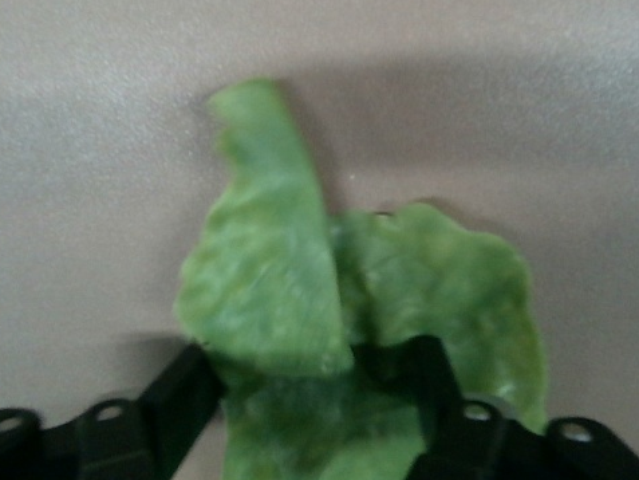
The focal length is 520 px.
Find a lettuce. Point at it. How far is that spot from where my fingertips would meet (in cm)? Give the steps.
Where the fingertips would meet: at (316, 373), depth ≈ 16.4 cm
Lettuce: at (318, 292), depth ≈ 13.2 cm
Forward = object depth - fingertip depth = 13.2 - 16.4 = -3.2 cm
Right of the fingertips ≈ 0.3 cm
Down from the fingertips ≈ -3.3 cm
Distance = √(forward² + right² + down²) = √((-3.2)² + 0.3² + (-3.3)²) = 4.6 cm
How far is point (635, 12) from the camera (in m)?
0.139
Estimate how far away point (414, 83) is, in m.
0.139
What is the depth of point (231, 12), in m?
0.135
